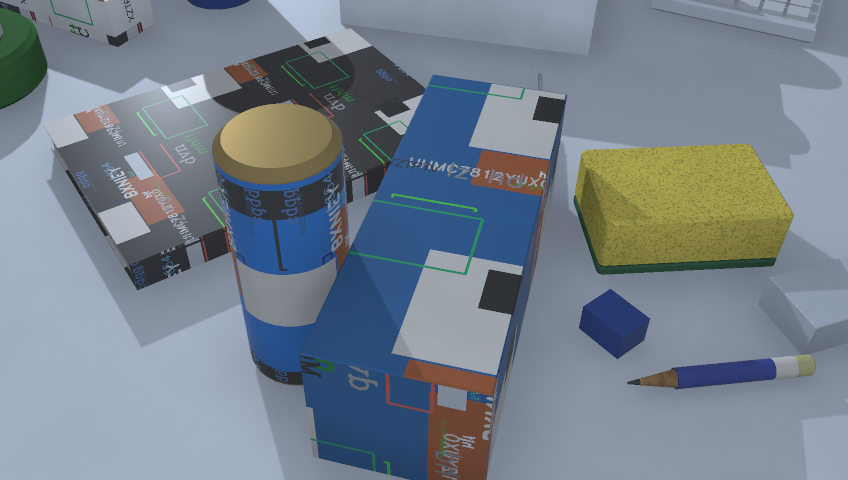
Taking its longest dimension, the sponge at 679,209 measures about 4.5 in.
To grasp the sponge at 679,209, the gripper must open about 3.0 in.
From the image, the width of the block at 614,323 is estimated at 1.3 in.
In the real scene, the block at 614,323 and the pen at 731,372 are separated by 2.4 in, point to point.
